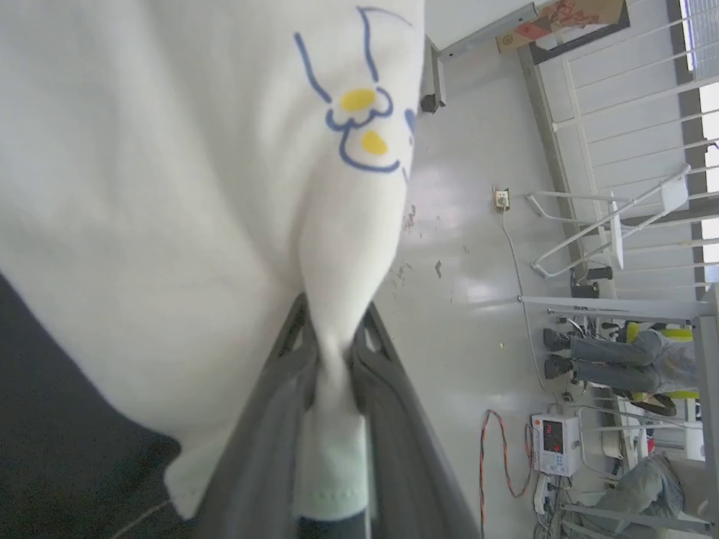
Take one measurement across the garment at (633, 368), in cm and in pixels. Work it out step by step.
Real size ≈ 29.4 cm
Endpoints: (633, 341), (633, 391)
Size in the image = 391 - 341 = 50 px
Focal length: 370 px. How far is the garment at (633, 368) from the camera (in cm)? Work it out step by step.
Depth = focal length * real size / size in the image = 370 * 29.4 / 50 = 217.6 cm
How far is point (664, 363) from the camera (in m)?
2.08
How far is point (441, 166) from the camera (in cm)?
149.1
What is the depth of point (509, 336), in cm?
179.4
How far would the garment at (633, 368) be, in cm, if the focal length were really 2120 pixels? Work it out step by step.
Depth = focal length * real size / size in the image = 2120 * 29.4 / 50 = 1246.6 cm
